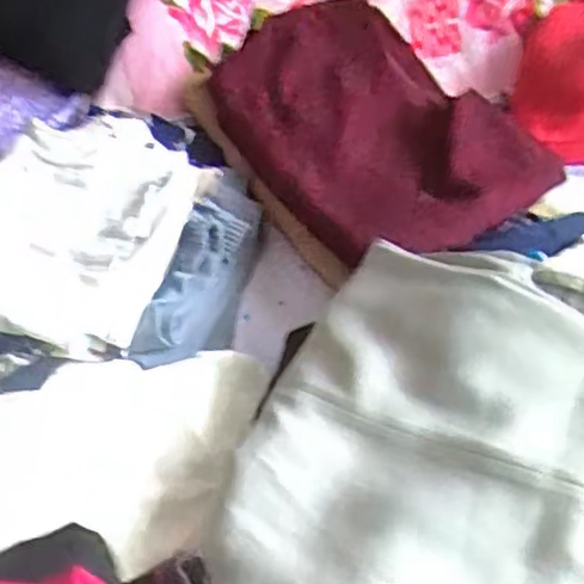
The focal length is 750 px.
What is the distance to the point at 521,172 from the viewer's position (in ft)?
2.472

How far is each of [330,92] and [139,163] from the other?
0.217 meters

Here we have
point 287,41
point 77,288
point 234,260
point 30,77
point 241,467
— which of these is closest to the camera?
point 241,467

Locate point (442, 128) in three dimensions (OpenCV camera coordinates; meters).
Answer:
(0.153, -0.166, 0.790)

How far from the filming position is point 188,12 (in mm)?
940

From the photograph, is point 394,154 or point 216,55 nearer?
point 394,154

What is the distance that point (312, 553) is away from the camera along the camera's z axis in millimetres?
492

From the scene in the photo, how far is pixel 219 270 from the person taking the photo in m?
0.754

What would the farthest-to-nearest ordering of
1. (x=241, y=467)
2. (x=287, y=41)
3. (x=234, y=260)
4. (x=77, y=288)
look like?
(x=287, y=41) > (x=234, y=260) > (x=77, y=288) > (x=241, y=467)

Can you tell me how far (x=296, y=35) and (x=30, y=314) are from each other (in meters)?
0.430

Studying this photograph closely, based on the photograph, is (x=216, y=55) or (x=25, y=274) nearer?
(x=25, y=274)

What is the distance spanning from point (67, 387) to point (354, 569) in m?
0.322

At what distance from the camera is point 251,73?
0.877m

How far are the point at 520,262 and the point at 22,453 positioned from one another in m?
0.438

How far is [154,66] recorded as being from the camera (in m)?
0.929

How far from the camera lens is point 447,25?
99.0 cm

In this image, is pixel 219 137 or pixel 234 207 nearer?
pixel 234 207

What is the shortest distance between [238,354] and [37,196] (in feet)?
0.922

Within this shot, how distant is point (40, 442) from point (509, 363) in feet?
1.285

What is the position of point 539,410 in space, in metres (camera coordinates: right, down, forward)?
(0.171, 0.082, 0.526)

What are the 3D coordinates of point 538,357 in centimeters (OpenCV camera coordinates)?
(17.5, 4.7, 54.5)

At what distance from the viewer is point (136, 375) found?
0.674 m

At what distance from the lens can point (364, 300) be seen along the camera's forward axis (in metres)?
0.619
